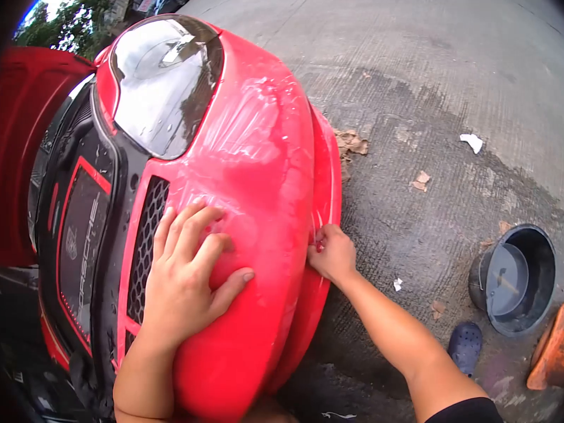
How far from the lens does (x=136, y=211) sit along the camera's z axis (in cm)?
24.9

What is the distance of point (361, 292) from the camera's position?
0.366 metres

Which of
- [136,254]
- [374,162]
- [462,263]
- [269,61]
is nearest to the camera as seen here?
[136,254]

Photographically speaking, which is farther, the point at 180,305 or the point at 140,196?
the point at 140,196

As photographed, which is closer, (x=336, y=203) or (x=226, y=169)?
(x=226, y=169)

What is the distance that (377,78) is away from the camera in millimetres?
765

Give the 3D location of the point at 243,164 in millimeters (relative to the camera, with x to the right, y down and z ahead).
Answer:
(-53, -63, 285)

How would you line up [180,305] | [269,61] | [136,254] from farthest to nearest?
[269,61] → [136,254] → [180,305]

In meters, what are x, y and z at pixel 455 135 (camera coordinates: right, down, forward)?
(0.632, -0.286, 0.572)

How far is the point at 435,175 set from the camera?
23.49 inches

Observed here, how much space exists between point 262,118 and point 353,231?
1.713 feet

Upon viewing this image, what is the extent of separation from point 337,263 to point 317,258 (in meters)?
0.044

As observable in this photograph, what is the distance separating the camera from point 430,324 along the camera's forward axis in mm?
492

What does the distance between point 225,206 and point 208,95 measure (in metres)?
0.194

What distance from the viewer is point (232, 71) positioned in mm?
319

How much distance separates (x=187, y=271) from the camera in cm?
19.9

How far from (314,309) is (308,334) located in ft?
0.234

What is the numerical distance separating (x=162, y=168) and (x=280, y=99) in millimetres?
212

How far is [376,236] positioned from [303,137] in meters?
0.467

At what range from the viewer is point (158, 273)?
8.16 inches

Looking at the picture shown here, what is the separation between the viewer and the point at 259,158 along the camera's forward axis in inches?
11.51

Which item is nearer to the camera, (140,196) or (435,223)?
(140,196)

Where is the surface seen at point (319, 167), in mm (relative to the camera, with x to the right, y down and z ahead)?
(92, -111, 533)
